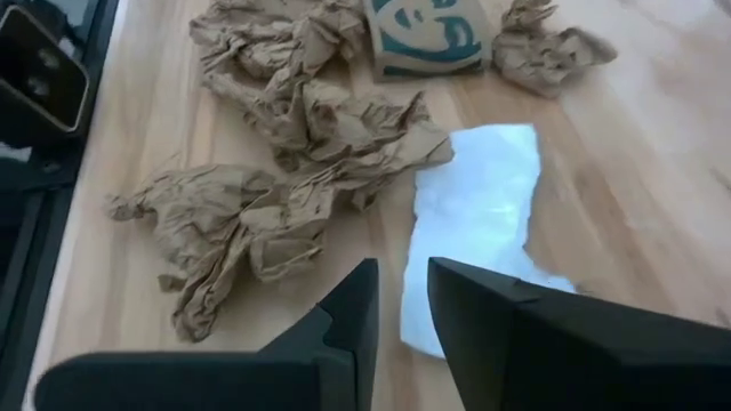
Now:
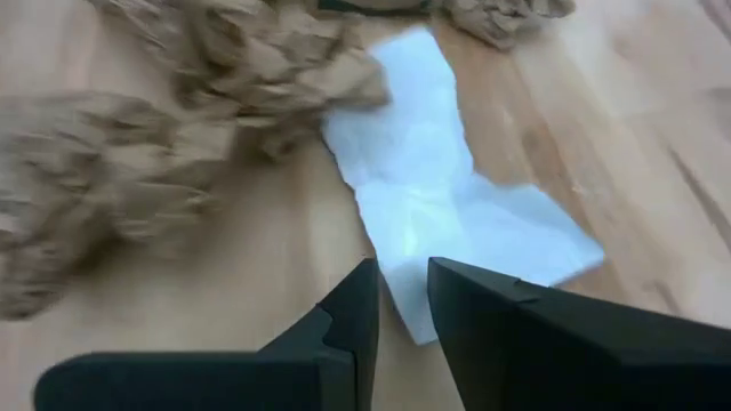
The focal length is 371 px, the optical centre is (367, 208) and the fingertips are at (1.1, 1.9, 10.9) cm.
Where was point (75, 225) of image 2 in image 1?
[225, 271]
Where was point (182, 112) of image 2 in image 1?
[286, 175]
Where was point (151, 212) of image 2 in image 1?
[280, 262]
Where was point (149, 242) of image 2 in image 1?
[277, 283]
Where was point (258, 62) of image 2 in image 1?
[345, 132]
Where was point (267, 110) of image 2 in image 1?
[357, 175]
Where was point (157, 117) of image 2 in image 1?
[270, 182]
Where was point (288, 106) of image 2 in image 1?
[374, 172]
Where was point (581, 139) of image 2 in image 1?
[629, 174]
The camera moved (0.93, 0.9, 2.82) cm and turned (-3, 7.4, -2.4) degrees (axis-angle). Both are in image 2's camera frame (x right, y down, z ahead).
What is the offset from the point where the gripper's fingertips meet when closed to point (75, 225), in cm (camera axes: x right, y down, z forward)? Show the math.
Match in image 1: (225, 271)
Lens distortion: small
Corrected for the turn = (225, 271) rotated by (3, -7.4, 2.4) degrees = (166, 247)
Disparity in x = 166 - 75 = 91 px
Pixels from centre = 166 - 367 = -201 px
Depth = (focal length * move right - pixels from centre * move ahead) / disparity = (371 * 0.93 - (-201) * 2.82) / 91 = (345.03 - (-566.82)) / 91 = 911.85 / 91 = 10.0 cm
Right of the camera = (x - centre x) * depth / focal length = (75 - 367) * 10.0 / 371 = -7.9 cm
Down from the camera = (y - centre y) * depth / focal length = (225 - 208) * 10.0 / 371 = 0.5 cm
From the fingertips = (right, down, depth) - fingertips = (-7.9, 0.5, 10.0) - (1.1, 1.9, 10.9) = (-9.0, -1.4, -0.9) cm
If I closed now, would that point be between the fingertips? no
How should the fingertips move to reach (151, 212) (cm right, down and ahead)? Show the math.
Match in image 1: (280, 262)
Lens distortion: small
Corrected for the turn = (280, 262) rotated by (3, -7.4, 2.4) degrees = (226, 239)
Disparity in x = 226 - 151 = 75 px
Pixels from centre = 226 - 367 = -141 px
Depth = (focal length * move right - pixels from centre * move ahead) / disparity = (371 * 0.93 - (-141) * 2.82) / 75 = (345.03 - (-397.62)) / 75 = 742.65 / 75 = 9.9 cm
Right of the camera = (x - centre x) * depth / focal length = (151 - 367) * 9.9 / 371 = -5.8 cm
Down from the camera = (y - centre y) * depth / focal length = (212 - 208) * 9.9 / 371 = 0.1 cm
From the fingertips = (right, down, depth) - fingertips = (-5.8, 0.1, 9.9) - (1.1, 1.9, 10.9) = (-6.9, -1.8, -1.0) cm
If I closed now, would that point be between the fingertips? no
